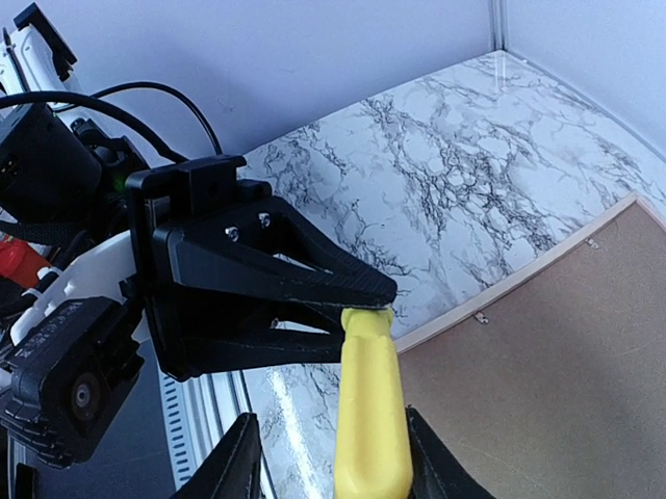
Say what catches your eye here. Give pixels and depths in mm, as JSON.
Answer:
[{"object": "handle", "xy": [369, 416], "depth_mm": 80}]

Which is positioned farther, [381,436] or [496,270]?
[496,270]

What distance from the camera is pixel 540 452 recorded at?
0.827 ft

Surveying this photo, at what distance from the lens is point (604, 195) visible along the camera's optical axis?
390mm

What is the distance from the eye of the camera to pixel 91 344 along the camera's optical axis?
0.090m

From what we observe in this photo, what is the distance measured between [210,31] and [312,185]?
33.3cm

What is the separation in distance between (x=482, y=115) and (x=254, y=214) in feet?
1.770

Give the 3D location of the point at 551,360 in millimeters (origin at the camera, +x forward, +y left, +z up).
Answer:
(299, -227, -114)

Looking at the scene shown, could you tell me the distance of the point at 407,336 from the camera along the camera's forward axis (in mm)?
362

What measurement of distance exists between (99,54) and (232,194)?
22.46 inches

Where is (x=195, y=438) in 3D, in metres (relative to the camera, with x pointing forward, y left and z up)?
(0.373, 0.156, -0.231)

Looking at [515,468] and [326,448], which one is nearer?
[515,468]

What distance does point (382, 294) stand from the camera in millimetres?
121

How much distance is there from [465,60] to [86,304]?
83.2cm

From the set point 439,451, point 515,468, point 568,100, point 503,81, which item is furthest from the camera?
point 503,81

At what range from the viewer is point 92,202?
0.538 feet

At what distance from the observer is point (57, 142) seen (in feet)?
0.443

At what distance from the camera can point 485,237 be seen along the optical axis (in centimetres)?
41.8
